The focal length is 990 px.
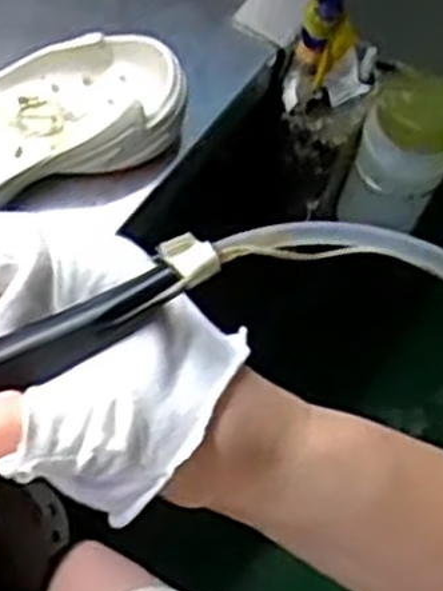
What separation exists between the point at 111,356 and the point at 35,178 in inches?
14.99

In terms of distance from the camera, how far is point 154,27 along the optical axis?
744mm

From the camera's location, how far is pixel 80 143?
0.637 m

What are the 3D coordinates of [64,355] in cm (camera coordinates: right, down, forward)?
(-4.3, 1.7, 27.2)

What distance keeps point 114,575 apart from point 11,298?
491 millimetres

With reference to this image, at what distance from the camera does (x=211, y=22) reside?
2.488 feet

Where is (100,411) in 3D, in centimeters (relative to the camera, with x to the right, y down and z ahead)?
(-3.2, 3.1, 26.3)

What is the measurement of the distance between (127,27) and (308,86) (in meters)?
0.141

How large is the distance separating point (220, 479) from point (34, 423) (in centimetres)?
6.1

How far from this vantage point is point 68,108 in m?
0.664

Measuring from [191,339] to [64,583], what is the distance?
0.506m

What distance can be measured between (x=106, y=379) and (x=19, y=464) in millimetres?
33

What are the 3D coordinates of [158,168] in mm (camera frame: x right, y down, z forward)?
(-44, -85, 682)

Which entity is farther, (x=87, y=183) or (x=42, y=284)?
(x=87, y=183)

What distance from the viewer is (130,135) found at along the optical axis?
64.2 cm

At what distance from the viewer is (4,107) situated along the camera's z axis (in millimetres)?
656

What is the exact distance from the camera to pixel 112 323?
275 mm

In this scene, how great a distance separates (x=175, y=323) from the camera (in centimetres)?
28.6

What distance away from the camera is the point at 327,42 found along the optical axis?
73.3cm
